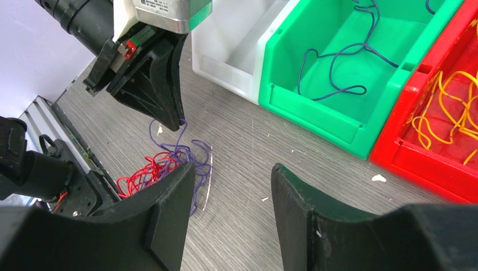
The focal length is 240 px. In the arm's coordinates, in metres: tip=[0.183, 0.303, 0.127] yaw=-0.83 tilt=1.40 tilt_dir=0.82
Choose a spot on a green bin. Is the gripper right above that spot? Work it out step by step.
Green bin: pixel (322, 26)
Going straight down, the gripper lands at: (280, 208)
Error right in the image ≈ 0.076 m
Error up in the image ≈ 0.180 m
Image right, in the arm's axes = (cos(yaw), sin(yaw)) = (cos(-0.83), sin(-0.83)) = (0.675, -0.738)
Image up, in the arm's axes = (-sin(yaw), cos(yaw)) = (0.738, 0.675)
Move = error right · image right + error up · image up = 0.076 · (0.675, -0.738) + 0.180 · (0.738, 0.675) = (0.184, 0.065) m
New position = tip + move = (0.183, 0.303) + (0.184, 0.065) = (0.367, 0.368) m
Length of the move = √(0.184² + 0.065²) = 0.195 m
Lined up (within 0.02 m)? 0.195 ≥ 0.02, so no
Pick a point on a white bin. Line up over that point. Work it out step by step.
White bin: pixel (231, 36)
Going straight down, the gripper lands at: (280, 208)
Error right in the image ≈ -0.039 m
Error up in the image ≈ 0.233 m
Image right, in the arm's axes = (cos(yaw), sin(yaw)) = (cos(-0.83), sin(-0.83)) = (0.675, -0.738)
Image up, in the arm's axes = (-sin(yaw), cos(yaw)) = (0.738, 0.675)
Move = error right · image right + error up · image up = -0.039 · (0.675, -0.738) + 0.233 · (0.738, 0.675) = (0.146, 0.186) m
New position = tip + move = (0.183, 0.303) + (0.146, 0.186) = (0.329, 0.489) m
Length of the move = √(0.146² + 0.186²) = 0.236 m
Already lined up (within 0.02 m)? 0.236 ≥ 0.02, so no
